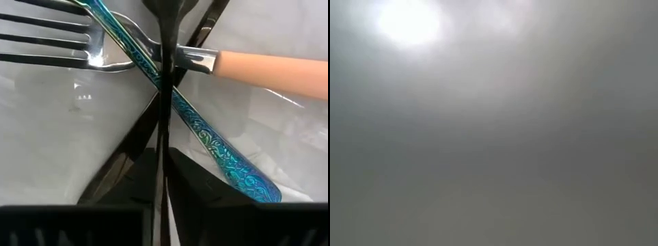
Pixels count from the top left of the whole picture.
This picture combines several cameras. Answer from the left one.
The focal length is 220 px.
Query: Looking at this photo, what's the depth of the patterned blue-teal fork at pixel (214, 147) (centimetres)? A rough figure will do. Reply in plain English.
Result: The depth of the patterned blue-teal fork at pixel (214, 147) is 11 cm.
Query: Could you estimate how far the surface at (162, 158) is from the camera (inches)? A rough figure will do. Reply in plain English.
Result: The surface at (162, 158) has a depth from the camera of 4 in.
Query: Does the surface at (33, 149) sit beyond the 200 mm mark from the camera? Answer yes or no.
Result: no
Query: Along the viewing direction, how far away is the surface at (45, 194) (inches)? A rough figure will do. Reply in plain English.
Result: The surface at (45, 194) appears at a camera distance of 4 in.
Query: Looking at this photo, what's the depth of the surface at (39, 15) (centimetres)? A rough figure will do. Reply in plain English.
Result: From the viewpoint of this photo, the surface at (39, 15) is 8 cm away.
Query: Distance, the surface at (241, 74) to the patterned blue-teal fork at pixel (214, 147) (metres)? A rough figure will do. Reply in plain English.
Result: The 3D distance between the surface at (241, 74) and the patterned blue-teal fork at pixel (214, 147) comes to 0.04 m.
